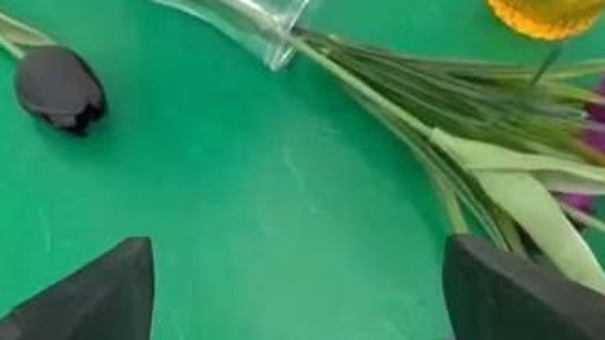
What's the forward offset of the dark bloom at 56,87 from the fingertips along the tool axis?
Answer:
17 cm
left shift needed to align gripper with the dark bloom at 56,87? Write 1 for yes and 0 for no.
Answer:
1
